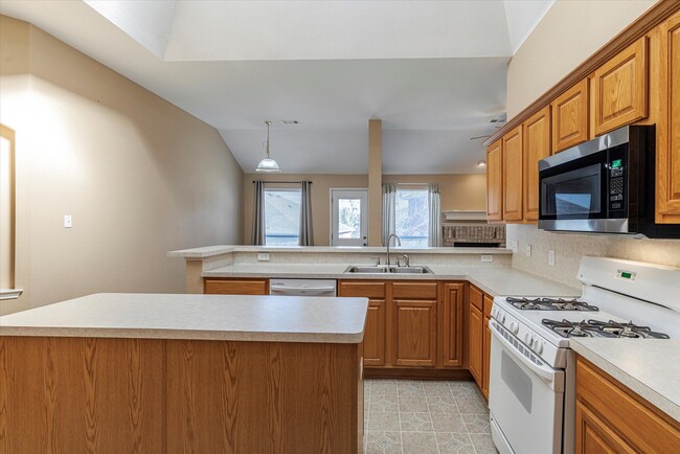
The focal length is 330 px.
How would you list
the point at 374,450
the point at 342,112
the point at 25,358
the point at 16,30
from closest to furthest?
the point at 25,358 < the point at 374,450 < the point at 16,30 < the point at 342,112

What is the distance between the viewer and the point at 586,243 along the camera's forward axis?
2.07m

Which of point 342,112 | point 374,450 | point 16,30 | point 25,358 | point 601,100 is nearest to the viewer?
point 25,358

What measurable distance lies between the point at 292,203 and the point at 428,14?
17.8 feet

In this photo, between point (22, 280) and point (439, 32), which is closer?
point (22, 280)

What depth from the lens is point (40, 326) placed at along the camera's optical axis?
3.95 feet

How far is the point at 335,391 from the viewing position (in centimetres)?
115

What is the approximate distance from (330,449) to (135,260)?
337 cm

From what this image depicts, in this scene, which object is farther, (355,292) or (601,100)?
(355,292)

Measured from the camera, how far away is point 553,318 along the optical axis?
61.1 inches

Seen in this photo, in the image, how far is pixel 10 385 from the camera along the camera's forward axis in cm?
122

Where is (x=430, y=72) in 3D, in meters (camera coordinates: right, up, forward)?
(0.91, 1.55, 3.31)

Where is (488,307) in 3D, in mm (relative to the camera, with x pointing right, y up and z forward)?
(1007, -545, 2246)

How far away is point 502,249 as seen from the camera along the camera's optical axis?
3219 millimetres

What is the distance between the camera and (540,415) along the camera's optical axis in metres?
1.37

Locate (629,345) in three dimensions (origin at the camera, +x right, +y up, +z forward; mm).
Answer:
(1017, -417, 1160)

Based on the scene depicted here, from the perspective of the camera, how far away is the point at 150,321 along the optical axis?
126 cm

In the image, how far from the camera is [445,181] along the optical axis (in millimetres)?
7621

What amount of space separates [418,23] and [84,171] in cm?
329

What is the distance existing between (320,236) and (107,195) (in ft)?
16.0

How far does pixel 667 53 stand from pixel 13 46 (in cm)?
386

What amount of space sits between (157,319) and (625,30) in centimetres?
221

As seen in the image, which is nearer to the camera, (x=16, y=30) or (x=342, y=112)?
(x=16, y=30)
